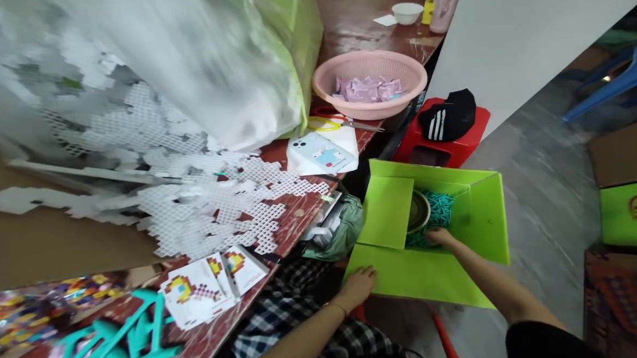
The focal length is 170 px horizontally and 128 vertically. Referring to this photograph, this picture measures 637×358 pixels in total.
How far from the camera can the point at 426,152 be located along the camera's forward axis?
0.985 metres

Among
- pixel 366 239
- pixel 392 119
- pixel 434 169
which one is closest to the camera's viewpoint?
pixel 434 169

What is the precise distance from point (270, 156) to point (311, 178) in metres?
0.129

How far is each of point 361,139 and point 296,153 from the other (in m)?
0.155

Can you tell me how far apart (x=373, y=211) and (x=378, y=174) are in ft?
0.592

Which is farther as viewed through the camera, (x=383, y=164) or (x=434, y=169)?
(x=383, y=164)

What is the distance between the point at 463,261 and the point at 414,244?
16.40 inches

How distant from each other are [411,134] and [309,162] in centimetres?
44.8

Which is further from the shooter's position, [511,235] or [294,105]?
[511,235]

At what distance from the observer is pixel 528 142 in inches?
28.86

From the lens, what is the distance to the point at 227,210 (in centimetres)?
39.6

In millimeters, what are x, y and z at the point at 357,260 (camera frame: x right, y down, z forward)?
(118, 348, 536)

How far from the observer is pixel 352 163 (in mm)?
384

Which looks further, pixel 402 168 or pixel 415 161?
pixel 415 161

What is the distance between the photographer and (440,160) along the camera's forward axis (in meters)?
0.951

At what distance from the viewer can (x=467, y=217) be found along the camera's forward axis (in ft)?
1.766

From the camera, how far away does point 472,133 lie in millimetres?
491

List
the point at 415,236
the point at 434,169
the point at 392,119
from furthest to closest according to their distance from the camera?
the point at 392,119, the point at 415,236, the point at 434,169

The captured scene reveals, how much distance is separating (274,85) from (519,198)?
1278mm

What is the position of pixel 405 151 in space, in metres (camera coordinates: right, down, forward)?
(0.363, -0.160, 0.679)

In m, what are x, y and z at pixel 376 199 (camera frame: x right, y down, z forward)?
(0.209, 0.102, 0.614)

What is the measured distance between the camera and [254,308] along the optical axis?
0.427 m

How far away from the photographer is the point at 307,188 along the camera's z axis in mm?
386
